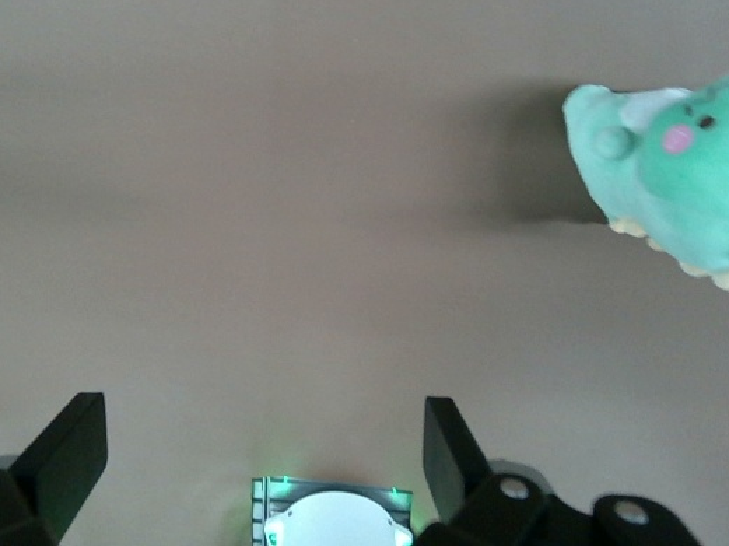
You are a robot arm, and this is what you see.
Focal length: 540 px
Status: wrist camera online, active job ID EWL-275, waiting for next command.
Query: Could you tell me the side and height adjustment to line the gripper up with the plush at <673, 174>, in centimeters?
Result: 23.2 centimetres to the right and 6.4 centimetres up.
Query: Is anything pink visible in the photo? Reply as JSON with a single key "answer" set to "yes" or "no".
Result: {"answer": "yes"}
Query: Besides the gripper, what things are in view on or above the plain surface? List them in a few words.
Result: teal plush toy, white rounded object with green glow on a dark base
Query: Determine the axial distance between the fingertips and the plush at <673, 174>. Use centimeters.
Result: 16.2 centimetres.
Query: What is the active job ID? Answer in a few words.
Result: EWL-275
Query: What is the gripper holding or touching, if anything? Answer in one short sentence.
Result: The gripper isn't holding or touching anything.
